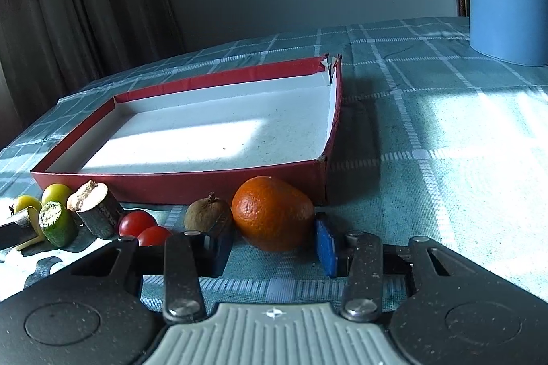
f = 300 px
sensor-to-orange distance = 12.3cm
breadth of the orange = 3.8cm
